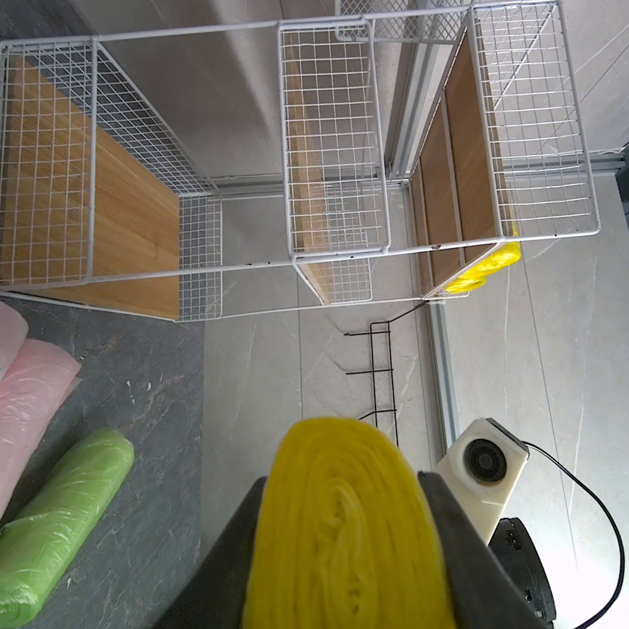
1. If you stuck a marker halfway between the green roll at pixel [5, 590] and the yellow roll at pixel [368, 571], which side of the marker would the green roll at pixel [5, 590] be on, right or left?
Left
2. In standard pixel coordinates, does the green roll at pixel [5, 590] have a smaller x-coordinate than the yellow roll at pixel [368, 571]?
Yes
3. Is it true that the green roll at pixel [5, 590] is closer to the camera than the yellow roll at pixel [368, 571]?
No
